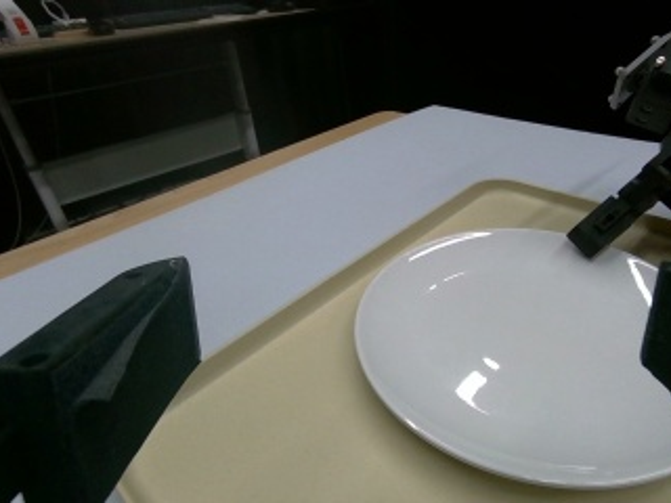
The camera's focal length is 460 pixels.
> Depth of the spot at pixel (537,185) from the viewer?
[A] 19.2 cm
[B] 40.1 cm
[B] 40.1 cm
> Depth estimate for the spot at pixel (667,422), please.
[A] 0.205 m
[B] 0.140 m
[A] 0.205 m
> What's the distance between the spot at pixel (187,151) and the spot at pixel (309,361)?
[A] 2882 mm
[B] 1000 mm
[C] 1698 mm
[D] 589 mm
[C] 1698 mm
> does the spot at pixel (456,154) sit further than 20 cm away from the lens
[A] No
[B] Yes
[B] Yes
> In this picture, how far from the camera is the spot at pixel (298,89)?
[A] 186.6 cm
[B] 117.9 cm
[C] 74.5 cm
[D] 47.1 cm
[A] 186.6 cm
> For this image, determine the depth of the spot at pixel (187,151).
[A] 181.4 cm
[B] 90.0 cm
[A] 181.4 cm
